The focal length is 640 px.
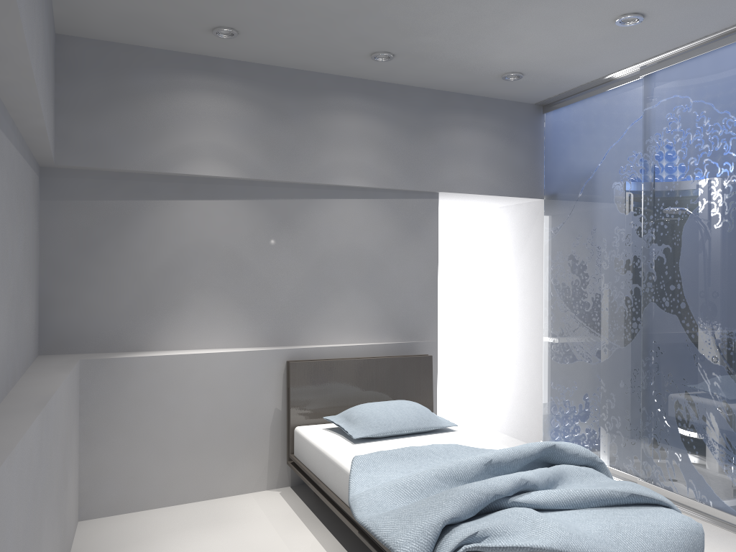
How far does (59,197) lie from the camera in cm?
375

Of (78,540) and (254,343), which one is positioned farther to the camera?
(254,343)

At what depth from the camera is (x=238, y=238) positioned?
416 centimetres

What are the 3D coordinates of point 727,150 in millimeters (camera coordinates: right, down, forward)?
(2003, -700, 3556)

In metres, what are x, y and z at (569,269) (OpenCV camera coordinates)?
(1.51, -0.05, 4.79)

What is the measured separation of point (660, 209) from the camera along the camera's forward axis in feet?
13.1

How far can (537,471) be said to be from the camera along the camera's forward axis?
8.76 feet

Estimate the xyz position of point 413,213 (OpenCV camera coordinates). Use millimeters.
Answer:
(333, -454, 4650)

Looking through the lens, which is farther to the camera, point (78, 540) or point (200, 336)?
point (200, 336)

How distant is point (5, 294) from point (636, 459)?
12.4 feet

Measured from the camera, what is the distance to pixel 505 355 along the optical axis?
558cm

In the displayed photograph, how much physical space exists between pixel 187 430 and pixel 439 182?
8.01 ft

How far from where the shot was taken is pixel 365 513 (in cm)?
244

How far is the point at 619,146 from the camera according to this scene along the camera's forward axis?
14.2 ft

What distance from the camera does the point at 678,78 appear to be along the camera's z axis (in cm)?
386

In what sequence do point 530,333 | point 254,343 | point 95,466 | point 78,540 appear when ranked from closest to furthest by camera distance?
point 78,540 < point 95,466 < point 254,343 < point 530,333

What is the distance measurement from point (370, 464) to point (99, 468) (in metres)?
1.64

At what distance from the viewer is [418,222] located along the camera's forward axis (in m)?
4.66

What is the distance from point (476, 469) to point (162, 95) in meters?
2.83

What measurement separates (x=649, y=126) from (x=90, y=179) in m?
3.49

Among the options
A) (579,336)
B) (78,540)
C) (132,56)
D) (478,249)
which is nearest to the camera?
(78,540)

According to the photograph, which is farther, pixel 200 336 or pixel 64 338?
pixel 200 336

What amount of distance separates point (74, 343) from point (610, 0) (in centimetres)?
349
